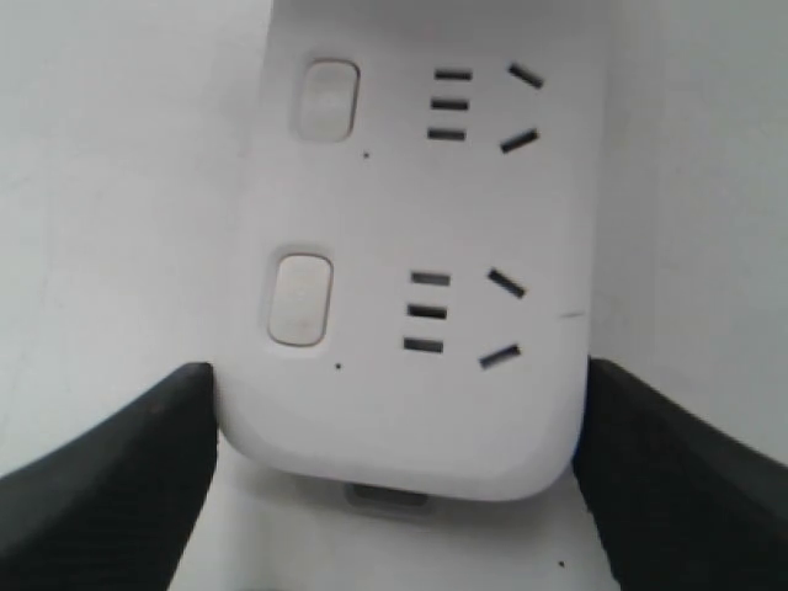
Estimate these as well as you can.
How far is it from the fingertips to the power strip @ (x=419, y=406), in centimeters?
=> About 1.5 cm.
